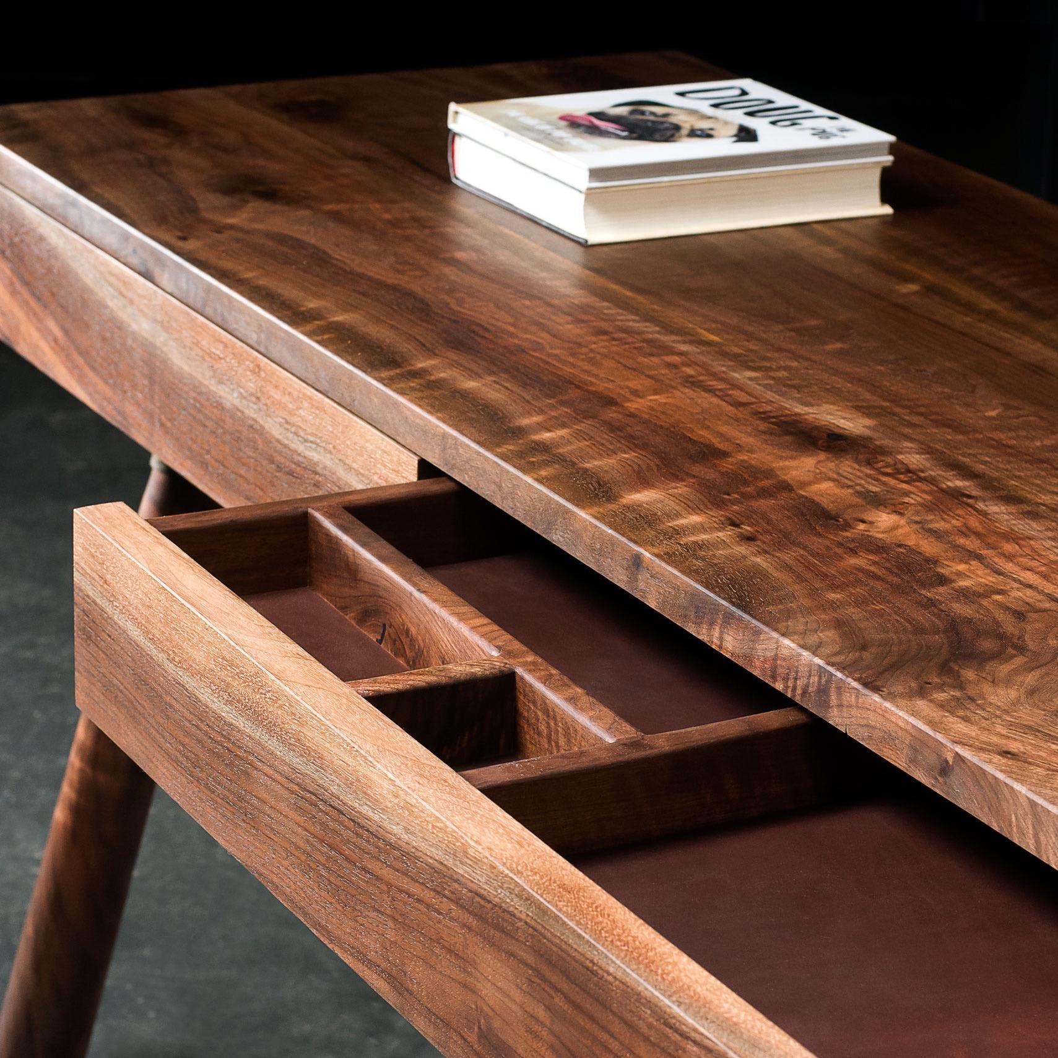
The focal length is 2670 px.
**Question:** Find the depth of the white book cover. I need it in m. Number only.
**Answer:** 1.40

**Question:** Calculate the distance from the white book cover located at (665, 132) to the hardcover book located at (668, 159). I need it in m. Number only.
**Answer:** 0.05

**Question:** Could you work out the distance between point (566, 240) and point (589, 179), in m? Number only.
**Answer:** 0.05

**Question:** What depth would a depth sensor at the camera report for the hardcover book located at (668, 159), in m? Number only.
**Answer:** 1.35

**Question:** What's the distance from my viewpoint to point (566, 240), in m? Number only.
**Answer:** 1.37

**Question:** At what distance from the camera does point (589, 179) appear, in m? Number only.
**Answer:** 1.33

